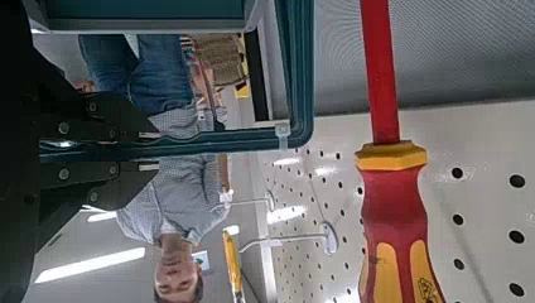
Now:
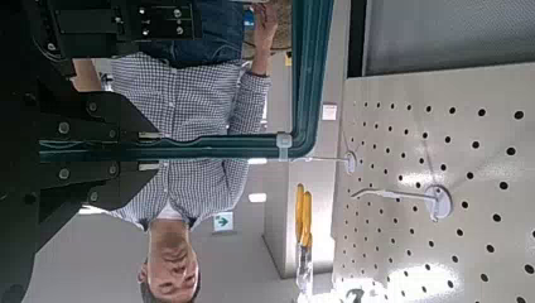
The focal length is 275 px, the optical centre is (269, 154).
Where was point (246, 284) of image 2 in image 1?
out of view
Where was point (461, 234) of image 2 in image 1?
[347, 267]
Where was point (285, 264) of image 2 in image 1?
[267, 296]
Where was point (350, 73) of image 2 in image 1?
[257, 118]
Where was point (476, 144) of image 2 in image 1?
[341, 184]
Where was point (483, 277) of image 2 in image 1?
out of view
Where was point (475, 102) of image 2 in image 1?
[333, 147]
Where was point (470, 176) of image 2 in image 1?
[342, 213]
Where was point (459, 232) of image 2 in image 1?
[346, 266]
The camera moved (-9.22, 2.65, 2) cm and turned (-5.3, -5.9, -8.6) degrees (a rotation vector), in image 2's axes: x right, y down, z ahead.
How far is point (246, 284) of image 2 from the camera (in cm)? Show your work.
Same point in image 1: out of view, so can't triangulate
Depth ≈ 282.1 cm
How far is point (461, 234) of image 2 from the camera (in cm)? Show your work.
Same point in image 1: (347, 267)
Lens distortion: small
Without the rotation = (347, 267) rotated by (5.3, 5.9, 8.6) degrees = (359, 254)
Parallax in x = 359 − 461 = -102 px
Pixels from centre = 359 − 269 = 90 px
Depth = (focal length × move right − pixels from centre × move ahead) ÷ parallax = (275 × (-9.22) − 90 × 2) ÷ (-102) = (-2535.5 − 180) ÷ (-102) = -2715.5 ÷ (-102) = 26.6 cm
